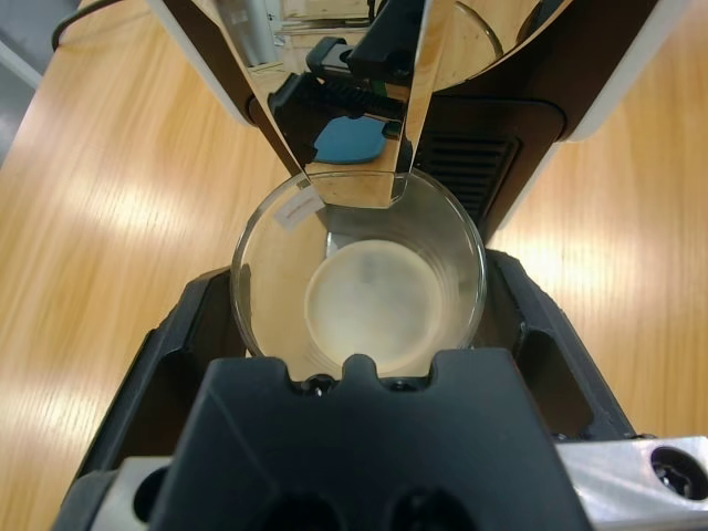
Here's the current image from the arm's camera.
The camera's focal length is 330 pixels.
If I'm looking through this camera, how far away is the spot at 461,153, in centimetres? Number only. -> 9.6
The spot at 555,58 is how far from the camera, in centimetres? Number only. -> 6.3
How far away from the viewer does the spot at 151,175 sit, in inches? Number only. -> 9.7
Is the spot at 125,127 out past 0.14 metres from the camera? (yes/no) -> yes
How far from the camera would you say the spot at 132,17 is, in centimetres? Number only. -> 29.1
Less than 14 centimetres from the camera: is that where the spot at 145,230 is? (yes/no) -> no
